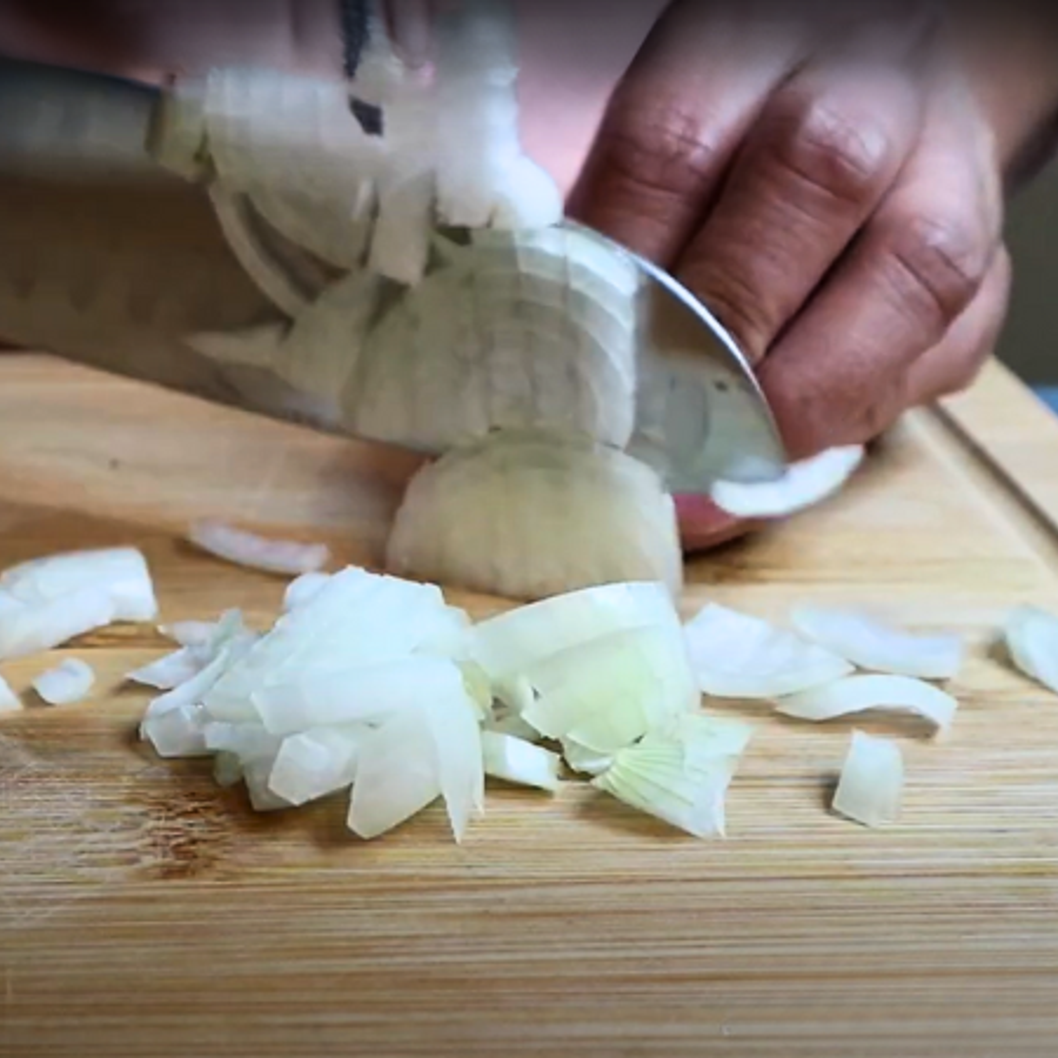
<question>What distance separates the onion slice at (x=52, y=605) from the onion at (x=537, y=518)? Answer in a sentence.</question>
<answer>I'd say 9.6 centimeters.</answer>
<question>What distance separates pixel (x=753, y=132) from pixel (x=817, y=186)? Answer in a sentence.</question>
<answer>I'd say 1.8 centimeters.</answer>
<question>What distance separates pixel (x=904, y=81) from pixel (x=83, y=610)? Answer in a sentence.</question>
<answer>I'd say 20.4 centimeters.</answer>
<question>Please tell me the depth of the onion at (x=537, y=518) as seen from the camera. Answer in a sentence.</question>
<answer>It's 44.2 centimeters away.</answer>
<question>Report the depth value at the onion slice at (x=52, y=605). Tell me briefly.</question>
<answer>Roughly 42.4 centimeters from the viewpoint.</answer>
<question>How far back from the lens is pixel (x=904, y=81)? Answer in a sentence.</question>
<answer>I'd estimate 47.2 centimeters.</answer>
